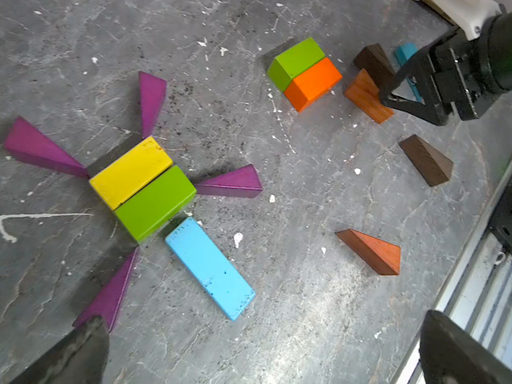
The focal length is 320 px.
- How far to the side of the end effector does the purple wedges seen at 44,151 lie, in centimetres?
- 16.8 centimetres to the left
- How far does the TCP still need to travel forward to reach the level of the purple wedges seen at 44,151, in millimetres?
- Approximately 156 millimetres
